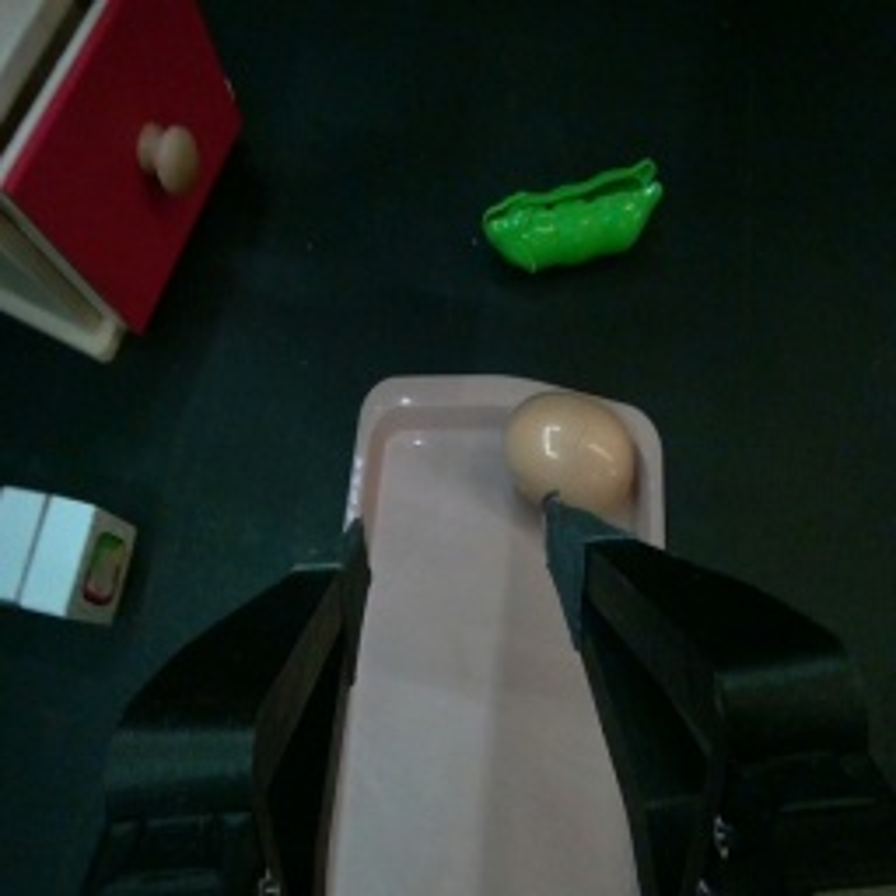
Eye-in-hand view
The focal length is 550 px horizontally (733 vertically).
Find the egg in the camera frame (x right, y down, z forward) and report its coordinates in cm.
(5.7, -0.1, 24.2)
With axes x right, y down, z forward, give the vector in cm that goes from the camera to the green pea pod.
(7.2, -9.3, 28.8)
